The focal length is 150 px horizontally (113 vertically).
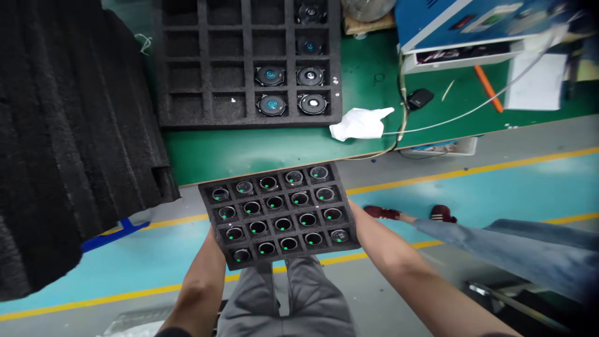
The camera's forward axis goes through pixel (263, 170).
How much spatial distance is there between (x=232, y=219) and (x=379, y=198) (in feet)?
3.995

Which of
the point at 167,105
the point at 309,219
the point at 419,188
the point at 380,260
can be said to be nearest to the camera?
the point at 167,105

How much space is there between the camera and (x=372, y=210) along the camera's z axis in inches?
41.75

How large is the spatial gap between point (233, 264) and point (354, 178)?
1.075 m

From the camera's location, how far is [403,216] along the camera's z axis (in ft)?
3.154

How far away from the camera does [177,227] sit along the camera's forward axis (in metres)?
1.072

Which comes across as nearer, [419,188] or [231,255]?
[231,255]

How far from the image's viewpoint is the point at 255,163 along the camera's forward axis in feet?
1.021

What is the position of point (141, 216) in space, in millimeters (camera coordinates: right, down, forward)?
(-811, 407, 1007)

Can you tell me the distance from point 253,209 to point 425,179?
4.290ft

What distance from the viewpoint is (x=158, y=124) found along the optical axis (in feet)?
0.846

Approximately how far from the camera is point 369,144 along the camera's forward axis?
0.305 meters

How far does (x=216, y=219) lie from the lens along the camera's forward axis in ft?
1.315

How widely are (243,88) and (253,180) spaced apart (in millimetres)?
259

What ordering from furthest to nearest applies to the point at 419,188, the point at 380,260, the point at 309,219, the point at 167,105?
the point at 419,188
the point at 309,219
the point at 380,260
the point at 167,105

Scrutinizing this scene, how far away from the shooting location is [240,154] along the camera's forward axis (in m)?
0.307

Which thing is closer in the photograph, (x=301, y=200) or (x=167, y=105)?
(x=167, y=105)

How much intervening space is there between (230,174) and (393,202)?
4.408ft

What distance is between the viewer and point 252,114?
0.260 meters

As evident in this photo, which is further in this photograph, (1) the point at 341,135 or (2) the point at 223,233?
(2) the point at 223,233

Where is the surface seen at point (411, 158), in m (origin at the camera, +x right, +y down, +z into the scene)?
(1.002, -0.108, 1.019)

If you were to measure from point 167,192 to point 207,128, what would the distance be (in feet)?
0.560

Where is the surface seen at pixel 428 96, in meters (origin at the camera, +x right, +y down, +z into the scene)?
(0.317, -0.187, 0.287)
